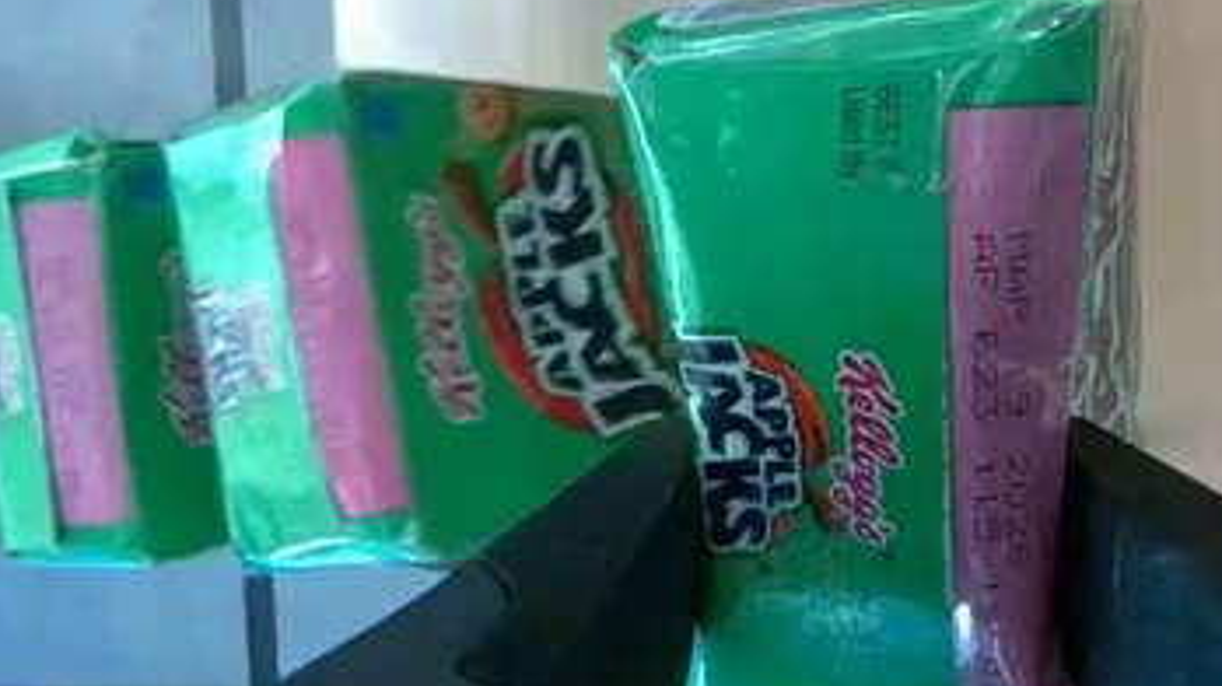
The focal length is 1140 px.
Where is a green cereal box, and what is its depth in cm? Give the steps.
Position in the image: (78, 295)
Edges: (53, 140), (113, 560)
Apparent size = √((113 − 53)² + (560 − 140)²) = 424 px
Physical size ≈ 7.1 cm
Distance = focal length × physical size / apparent size = 1140 × 7.1 / 424 = 19.1 cm
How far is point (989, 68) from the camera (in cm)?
8.6
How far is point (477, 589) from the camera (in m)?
0.07
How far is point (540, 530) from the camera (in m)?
0.08
